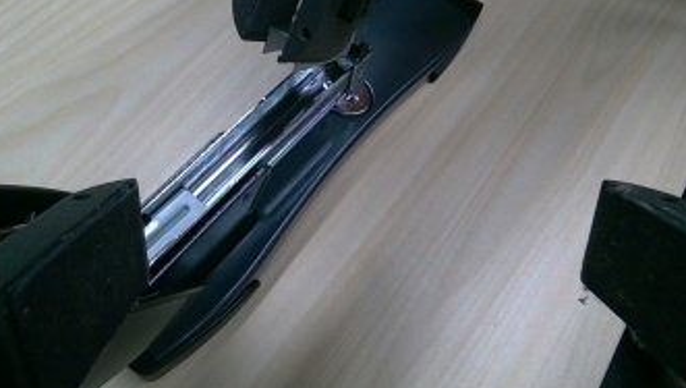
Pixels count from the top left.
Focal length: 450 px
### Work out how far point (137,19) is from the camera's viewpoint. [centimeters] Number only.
22.2

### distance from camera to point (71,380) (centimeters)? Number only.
6.3

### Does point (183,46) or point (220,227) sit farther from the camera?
point (183,46)

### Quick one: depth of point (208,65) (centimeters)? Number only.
21.5

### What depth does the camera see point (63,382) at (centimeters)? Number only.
6.1

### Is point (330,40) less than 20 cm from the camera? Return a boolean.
True

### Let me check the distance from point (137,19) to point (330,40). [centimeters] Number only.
14.3

